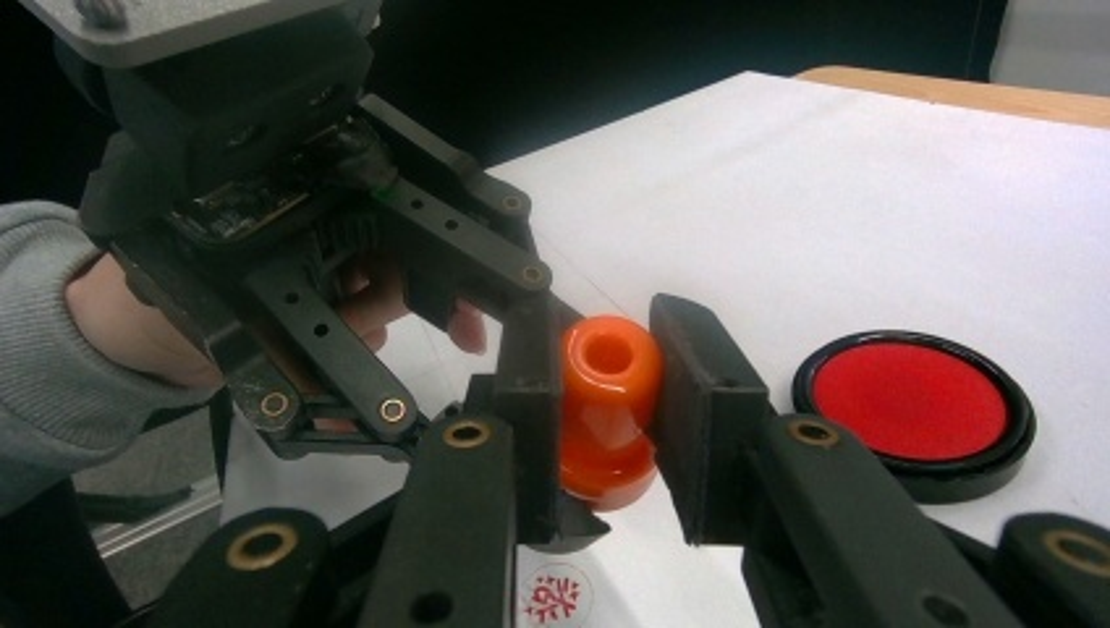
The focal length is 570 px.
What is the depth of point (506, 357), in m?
0.08
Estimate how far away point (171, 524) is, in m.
1.16
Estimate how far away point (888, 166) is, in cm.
34.5
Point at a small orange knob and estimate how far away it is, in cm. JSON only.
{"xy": [611, 351], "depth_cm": 9.5}
